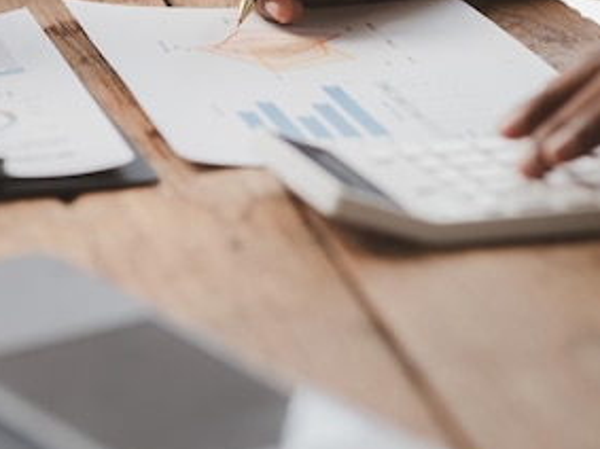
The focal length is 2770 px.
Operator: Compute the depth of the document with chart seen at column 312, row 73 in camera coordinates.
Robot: 1.555 m
